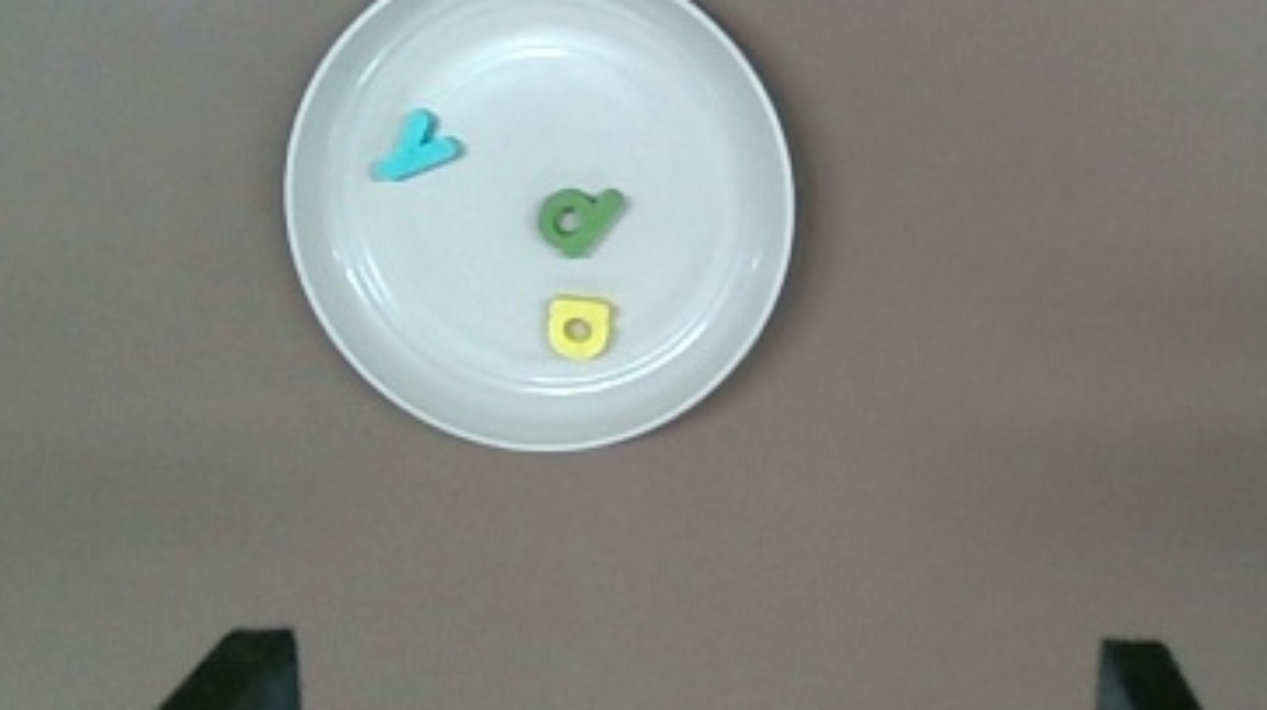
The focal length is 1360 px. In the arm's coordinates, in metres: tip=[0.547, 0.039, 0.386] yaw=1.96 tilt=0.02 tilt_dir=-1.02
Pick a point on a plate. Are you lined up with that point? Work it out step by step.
Plate: at (537, 162)
Spot straight below the gripper: (785, 219)
Gap right in the image ~ -0.100 m
Gap up in the image ~ 0.020 m
Image right, in the arm's axes = (cos(yaw), sin(yaw)) = (cos(1.96), sin(1.96)) = (-0.379, 0.925)
Image up, in the arm's axes = (-sin(yaw), cos(yaw)) = (-0.925, -0.379)
Move = gap right * image right + gap up * image up = -0.100 * (-0.379, 0.925) + 0.020 * (-0.925, -0.379) = (0.019, -0.100) m
New position = tip + move = (0.547, 0.039) + (0.019, -0.100) = (0.566, -0.061) m
Distance to move = sqrt(0.019**2 + (-0.100)**2) = 0.102 m
Lined up (within 0.02 m)? 0.102 >= 0.02, so no
